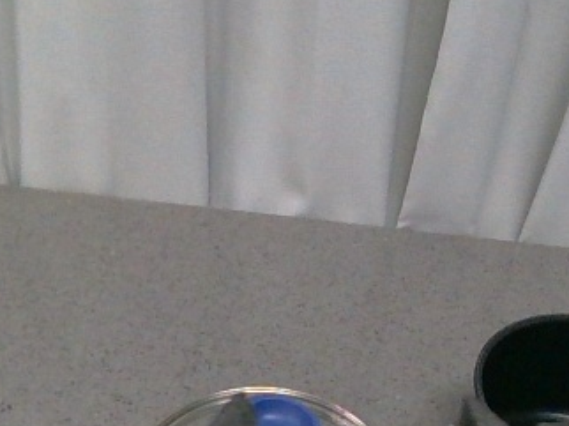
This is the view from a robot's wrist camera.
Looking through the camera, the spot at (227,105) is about 0.70 metres away.
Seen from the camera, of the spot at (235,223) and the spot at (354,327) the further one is the spot at (235,223).
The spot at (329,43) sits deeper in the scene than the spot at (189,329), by 0.09 metres.
